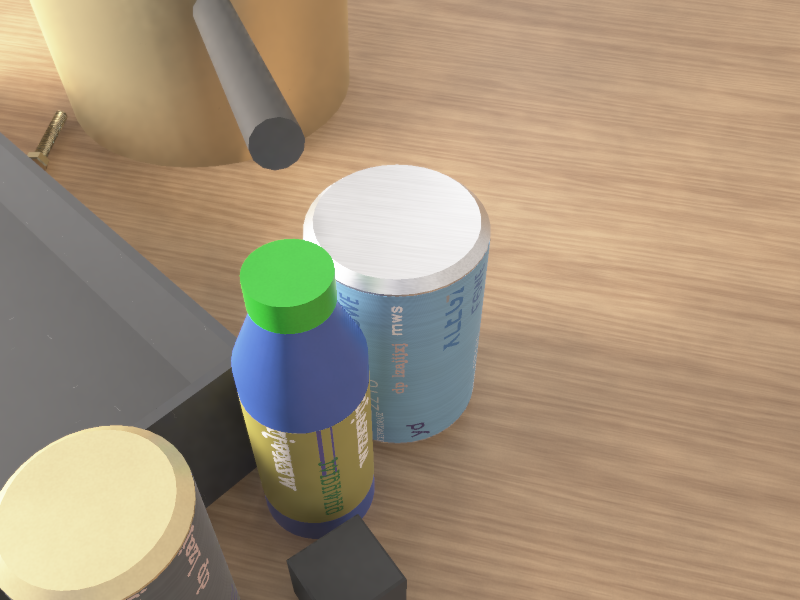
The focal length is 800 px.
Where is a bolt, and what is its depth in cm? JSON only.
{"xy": [48, 140], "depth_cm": 51.2}
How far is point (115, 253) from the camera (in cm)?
36.0
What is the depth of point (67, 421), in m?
0.377
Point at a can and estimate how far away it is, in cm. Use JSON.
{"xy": [409, 289], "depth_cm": 29.2}
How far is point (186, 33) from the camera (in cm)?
43.7
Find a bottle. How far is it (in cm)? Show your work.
Pixel: (304, 389)
Opposite edges: (240, 403), (368, 371)
Size in the image = √((368 − 240)² + (403 − 371)²) = 132 px
True size ≈ 4.6 cm
Distance = focal length × true size / size in the image = 800 × 4.6 / 132 = 27.9 cm
